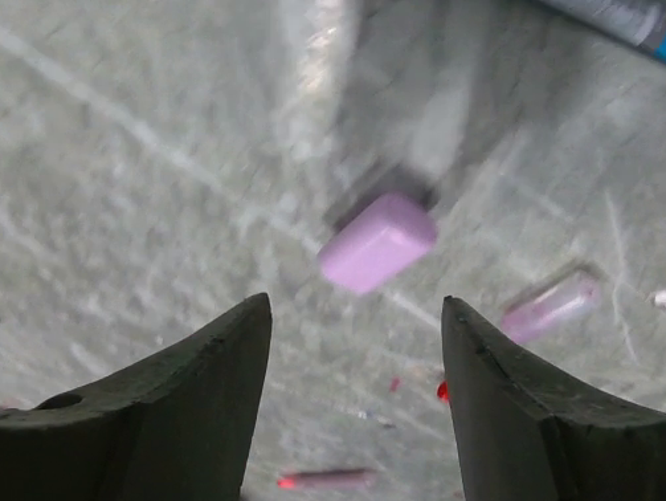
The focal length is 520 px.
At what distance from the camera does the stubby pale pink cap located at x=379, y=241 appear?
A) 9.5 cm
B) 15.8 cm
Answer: B
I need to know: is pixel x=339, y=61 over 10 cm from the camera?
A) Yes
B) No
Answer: A
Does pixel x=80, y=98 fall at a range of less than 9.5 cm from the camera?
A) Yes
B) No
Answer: B
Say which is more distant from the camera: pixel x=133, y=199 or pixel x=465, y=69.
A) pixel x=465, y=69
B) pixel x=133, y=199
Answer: B
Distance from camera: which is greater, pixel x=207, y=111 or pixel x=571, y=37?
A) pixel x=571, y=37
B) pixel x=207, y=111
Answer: B
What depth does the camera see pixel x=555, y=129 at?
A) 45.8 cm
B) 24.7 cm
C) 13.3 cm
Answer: C
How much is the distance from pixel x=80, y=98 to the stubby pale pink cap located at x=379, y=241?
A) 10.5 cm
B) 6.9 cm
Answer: A
